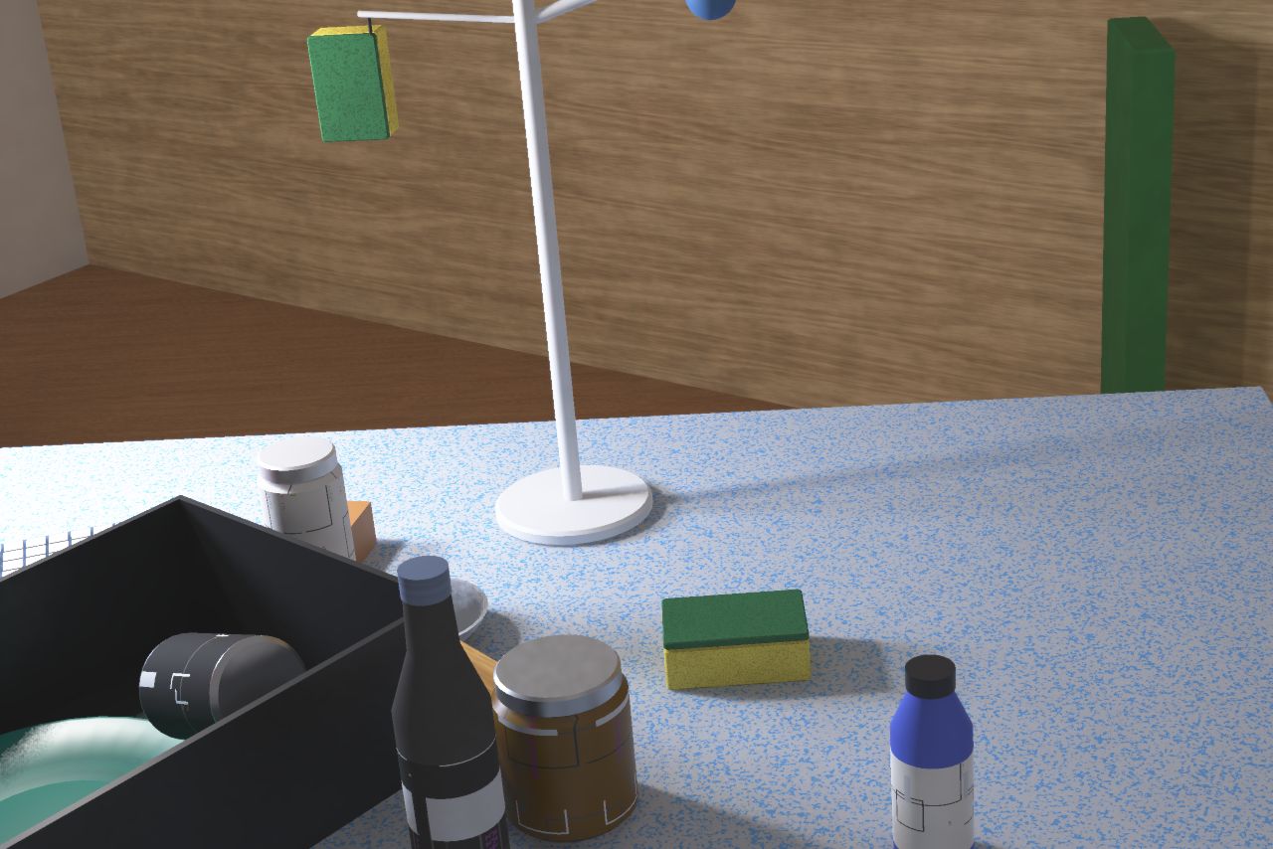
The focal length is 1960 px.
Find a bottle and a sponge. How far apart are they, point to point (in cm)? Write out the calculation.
Bottle: at (444, 723), depth: about 114.6 cm
Sponge: at (735, 639), depth: about 141.2 cm
Gap in the image plane: about 18.5 cm
Depth gap = 141.2 - 114.6 = 26.6 cm
Total distance = sqrt(gap in the image plane^2 + depth gap^2) = sqrt(18.5^2 + 26.6^2) = 32.4 cm
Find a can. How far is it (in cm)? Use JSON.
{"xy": [211, 678], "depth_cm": 127.1}
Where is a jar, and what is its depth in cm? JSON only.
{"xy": [564, 738], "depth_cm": 123.1}
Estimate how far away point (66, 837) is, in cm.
113.3
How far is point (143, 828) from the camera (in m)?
1.176
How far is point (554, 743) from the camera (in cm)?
123.2
